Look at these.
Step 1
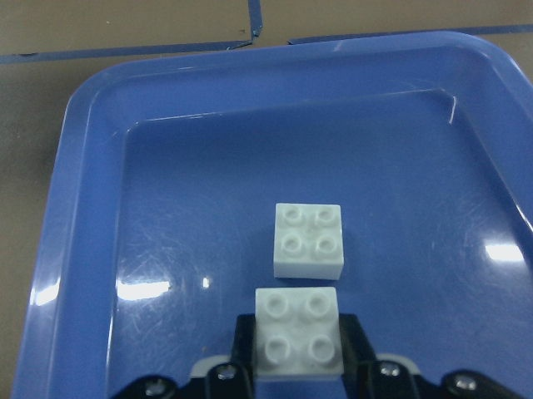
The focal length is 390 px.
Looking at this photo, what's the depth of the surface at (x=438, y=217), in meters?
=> 0.211 m
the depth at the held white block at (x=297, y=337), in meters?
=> 0.144 m
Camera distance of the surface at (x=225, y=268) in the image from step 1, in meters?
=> 0.198 m
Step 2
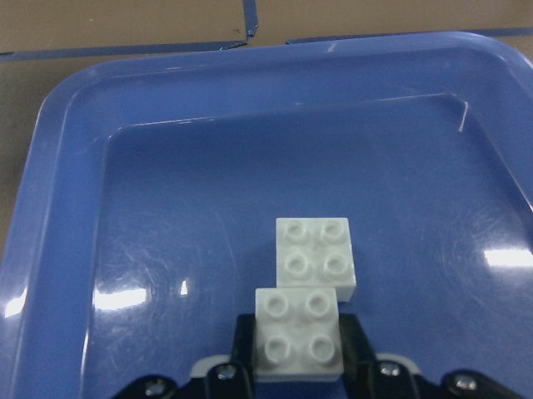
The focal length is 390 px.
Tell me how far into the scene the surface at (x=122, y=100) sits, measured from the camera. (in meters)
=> 0.219 m
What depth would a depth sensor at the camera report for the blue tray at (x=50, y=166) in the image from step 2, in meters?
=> 0.176 m
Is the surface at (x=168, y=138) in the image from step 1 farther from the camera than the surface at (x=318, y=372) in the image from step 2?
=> Yes
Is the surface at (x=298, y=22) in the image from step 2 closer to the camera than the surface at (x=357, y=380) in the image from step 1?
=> No
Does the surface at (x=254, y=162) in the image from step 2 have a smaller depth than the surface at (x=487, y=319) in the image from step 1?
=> No
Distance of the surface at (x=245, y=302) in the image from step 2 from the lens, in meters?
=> 0.171 m
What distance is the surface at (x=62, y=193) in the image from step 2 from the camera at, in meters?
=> 0.178 m
